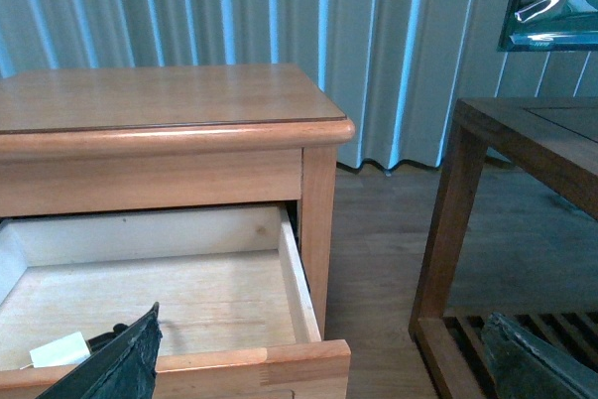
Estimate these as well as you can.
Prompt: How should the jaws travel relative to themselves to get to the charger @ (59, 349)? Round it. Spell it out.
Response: left nine inches, down eight inches, forward seven inches

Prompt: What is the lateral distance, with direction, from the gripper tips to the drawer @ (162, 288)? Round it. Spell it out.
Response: left six inches

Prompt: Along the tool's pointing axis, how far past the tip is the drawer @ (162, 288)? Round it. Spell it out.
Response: twelve inches

